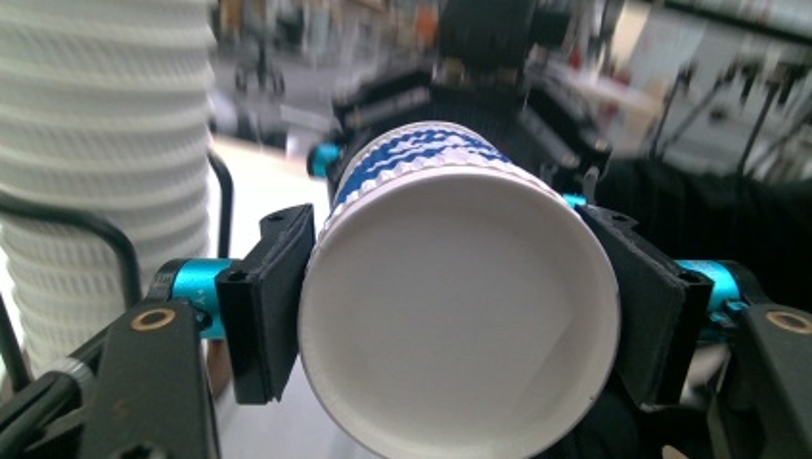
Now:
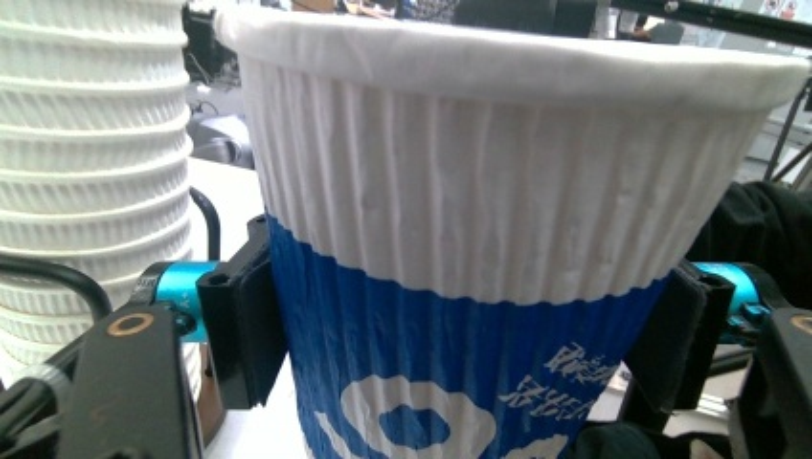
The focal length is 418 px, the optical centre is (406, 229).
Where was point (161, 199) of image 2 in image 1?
[186, 156]
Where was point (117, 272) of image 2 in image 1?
[144, 224]
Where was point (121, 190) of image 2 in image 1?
[151, 143]
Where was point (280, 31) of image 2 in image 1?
out of view
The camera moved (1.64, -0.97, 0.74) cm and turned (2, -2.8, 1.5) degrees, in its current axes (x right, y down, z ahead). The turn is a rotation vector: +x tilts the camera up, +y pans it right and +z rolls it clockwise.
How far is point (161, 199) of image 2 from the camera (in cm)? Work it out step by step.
In image 1: (186, 156)
Lens distortion: small
With the camera's turn undone = (186, 156) rotated by (-2, 2.8, -1.5) degrees = (211, 178)
Disparity in x = 211 - 161 = 50 px
Pixels from centre = 211 - 406 = -195 px
Depth = (focal length * move right - pixels from centre * move ahead) / disparity = (418 * 1.64 - (-195) * 0.74) / 50 = (685.52 - (-144.3)) / 50 = 829.82 / 50 = 16.6 cm
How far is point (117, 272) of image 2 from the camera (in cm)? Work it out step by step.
In image 1: (144, 224)
Lens distortion: small
With the camera's turn undone = (144, 224) rotated by (-2, 2.8, -1.5) degrees = (172, 245)
Disparity in x = 172 - 117 = 55 px
Pixels from centre = 172 - 406 = -234 px
Depth = (focal length * move right - pixels from centre * move ahead) / disparity = (418 * 1.64 - (-234) * 0.74) / 55 = (685.52 - (-173.16)) / 55 = 858.68 / 55 = 15.6 cm
